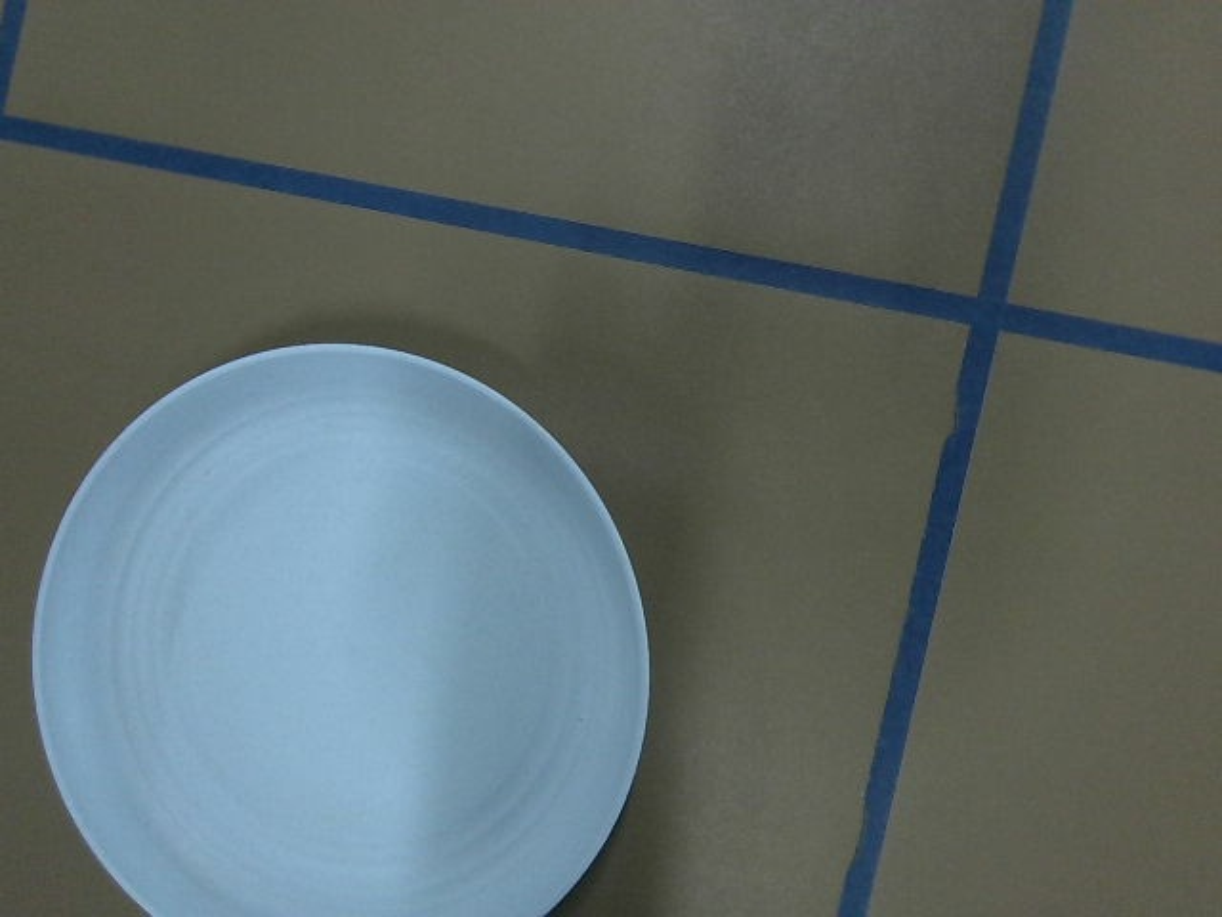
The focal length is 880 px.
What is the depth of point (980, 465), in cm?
31.4
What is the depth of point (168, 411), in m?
0.32
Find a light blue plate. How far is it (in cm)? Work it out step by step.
Location: (340, 654)
Edges: (35, 631), (644, 631)
Span in the image = 644 - 35 = 609 px
True span ≈ 22.4 cm
Depth = focal length × true span / span in the image = 880 × 22.4 / 609 = 32.4 cm
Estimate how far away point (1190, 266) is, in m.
0.30
